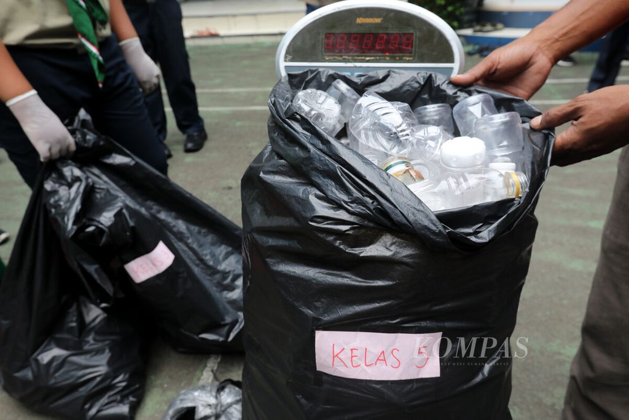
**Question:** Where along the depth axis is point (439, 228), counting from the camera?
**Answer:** 781 millimetres

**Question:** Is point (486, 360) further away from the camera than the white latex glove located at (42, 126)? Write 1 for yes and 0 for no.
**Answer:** 0

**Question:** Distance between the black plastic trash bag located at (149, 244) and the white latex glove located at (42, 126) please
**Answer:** 339 millimetres

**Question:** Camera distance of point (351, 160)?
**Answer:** 840 millimetres

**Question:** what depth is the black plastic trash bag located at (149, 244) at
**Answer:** 1328 millimetres

